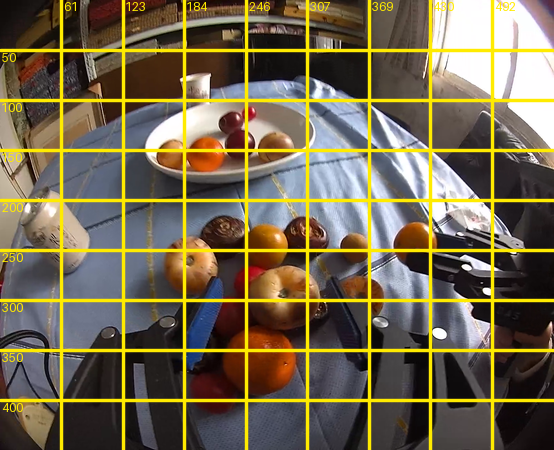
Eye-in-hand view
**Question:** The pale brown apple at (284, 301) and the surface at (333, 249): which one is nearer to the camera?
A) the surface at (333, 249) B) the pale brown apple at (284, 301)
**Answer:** B) the pale brown apple at (284, 301)

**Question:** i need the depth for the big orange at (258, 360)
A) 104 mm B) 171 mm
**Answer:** A) 104 mm

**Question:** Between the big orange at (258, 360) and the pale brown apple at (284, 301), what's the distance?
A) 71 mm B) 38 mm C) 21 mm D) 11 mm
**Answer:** B) 38 mm

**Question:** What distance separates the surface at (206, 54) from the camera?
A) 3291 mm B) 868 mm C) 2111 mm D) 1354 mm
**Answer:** B) 868 mm

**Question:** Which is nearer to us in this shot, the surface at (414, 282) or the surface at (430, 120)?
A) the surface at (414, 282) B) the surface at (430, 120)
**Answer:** A) the surface at (414, 282)

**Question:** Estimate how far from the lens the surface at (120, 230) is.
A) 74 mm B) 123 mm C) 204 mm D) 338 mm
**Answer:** C) 204 mm

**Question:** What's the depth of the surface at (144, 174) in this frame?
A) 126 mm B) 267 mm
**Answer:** B) 267 mm

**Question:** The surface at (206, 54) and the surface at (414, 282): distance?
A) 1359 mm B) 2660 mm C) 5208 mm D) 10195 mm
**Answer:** A) 1359 mm

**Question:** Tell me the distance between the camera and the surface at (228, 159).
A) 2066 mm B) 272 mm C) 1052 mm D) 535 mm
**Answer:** B) 272 mm

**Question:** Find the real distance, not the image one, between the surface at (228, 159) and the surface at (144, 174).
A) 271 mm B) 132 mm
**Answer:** B) 132 mm

